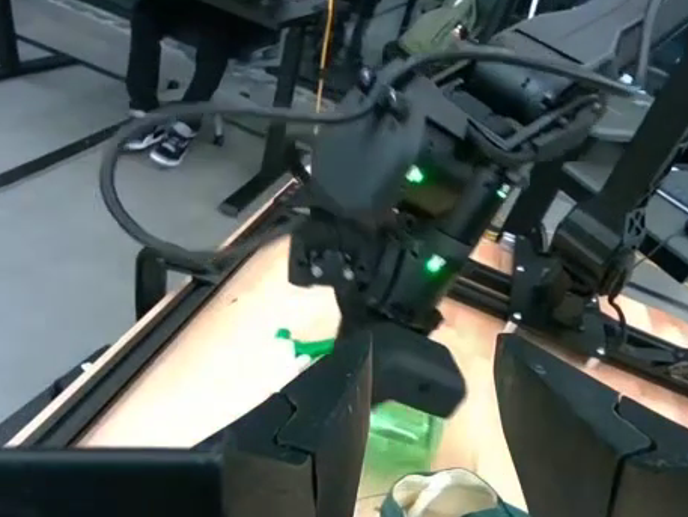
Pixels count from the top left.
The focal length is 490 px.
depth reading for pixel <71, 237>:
5.6 ft
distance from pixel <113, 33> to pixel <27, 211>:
6.5 ft
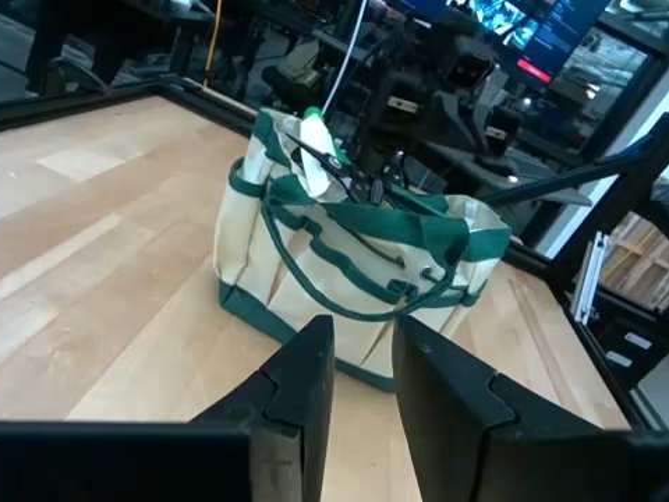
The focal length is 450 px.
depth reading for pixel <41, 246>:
1.1 ft
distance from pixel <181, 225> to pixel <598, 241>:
2.1 ft
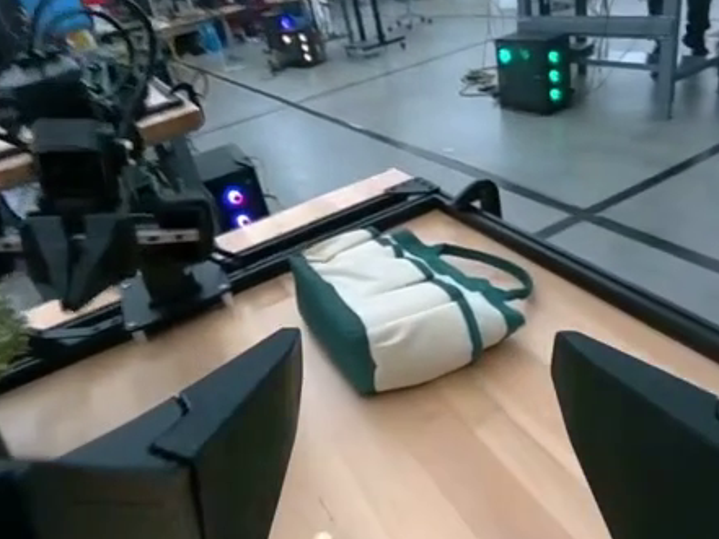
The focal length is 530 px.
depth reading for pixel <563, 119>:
11.2 ft
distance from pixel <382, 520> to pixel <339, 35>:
21.2 ft
